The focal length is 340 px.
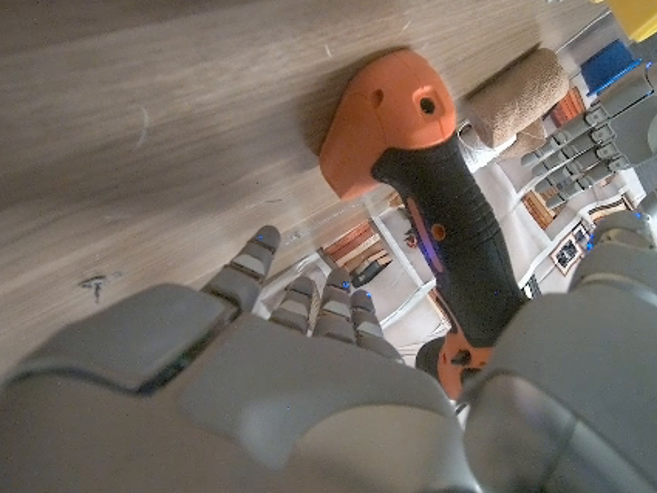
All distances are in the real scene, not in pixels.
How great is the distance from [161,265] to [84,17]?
192mm

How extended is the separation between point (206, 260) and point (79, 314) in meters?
0.091

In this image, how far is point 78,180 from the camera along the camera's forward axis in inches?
4.92

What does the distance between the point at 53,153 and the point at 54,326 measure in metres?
0.185

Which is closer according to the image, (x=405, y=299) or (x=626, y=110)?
(x=626, y=110)

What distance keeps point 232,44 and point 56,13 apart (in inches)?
1.63

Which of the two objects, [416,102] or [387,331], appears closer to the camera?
[416,102]

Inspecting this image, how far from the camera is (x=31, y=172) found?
0.112 m

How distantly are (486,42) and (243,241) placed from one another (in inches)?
9.34

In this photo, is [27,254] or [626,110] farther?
[626,110]

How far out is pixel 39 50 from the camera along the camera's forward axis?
0.082 metres

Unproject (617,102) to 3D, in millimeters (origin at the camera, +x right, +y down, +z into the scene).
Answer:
(333, -153, 361)

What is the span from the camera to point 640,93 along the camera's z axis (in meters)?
0.339

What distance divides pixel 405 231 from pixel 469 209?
665 mm

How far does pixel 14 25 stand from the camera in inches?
2.97

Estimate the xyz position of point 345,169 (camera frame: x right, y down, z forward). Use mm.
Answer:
(11, -40, 195)

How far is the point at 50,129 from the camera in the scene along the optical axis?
0.332 ft

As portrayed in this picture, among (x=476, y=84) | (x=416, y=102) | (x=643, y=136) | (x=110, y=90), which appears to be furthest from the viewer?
(x=643, y=136)

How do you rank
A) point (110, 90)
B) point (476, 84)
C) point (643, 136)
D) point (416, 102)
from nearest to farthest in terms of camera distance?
1. point (110, 90)
2. point (416, 102)
3. point (476, 84)
4. point (643, 136)

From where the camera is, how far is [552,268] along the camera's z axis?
2.862 ft

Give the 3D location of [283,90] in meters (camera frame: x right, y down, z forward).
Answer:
(-0.017, -0.057, 0.142)

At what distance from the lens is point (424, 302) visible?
0.773 metres

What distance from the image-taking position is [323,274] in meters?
0.731
